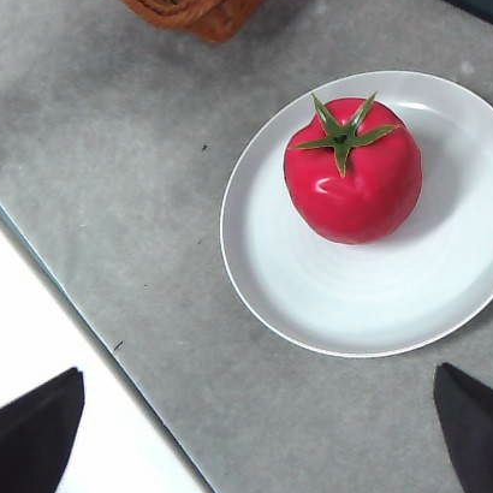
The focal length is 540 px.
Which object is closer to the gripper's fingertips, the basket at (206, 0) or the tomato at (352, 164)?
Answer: The tomato
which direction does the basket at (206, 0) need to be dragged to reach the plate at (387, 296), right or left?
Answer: Right
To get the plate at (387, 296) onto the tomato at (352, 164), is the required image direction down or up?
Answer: Up
